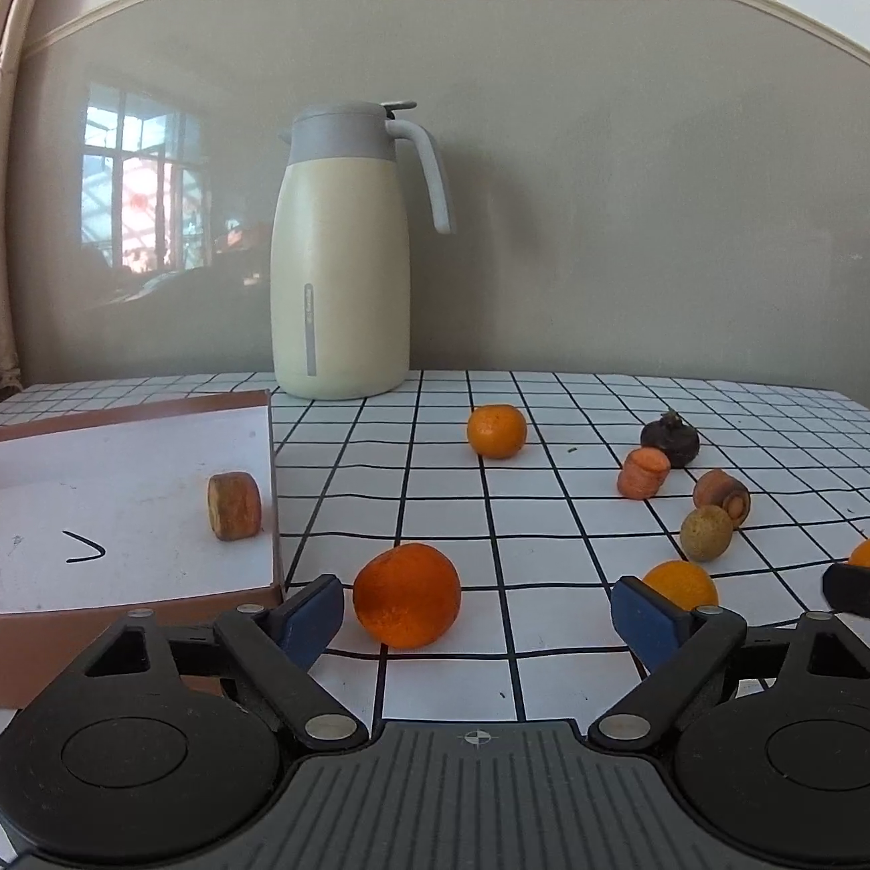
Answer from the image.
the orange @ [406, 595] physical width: 3.9 centimetres
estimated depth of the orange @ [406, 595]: 16.4 centimetres
